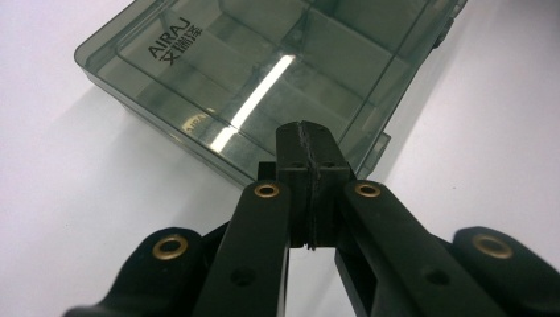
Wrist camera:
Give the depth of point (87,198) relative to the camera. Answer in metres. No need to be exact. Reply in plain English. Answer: I'd estimate 0.15 metres.
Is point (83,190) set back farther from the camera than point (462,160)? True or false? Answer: false
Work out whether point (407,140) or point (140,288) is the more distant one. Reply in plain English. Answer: Point (407,140), it's more distant.
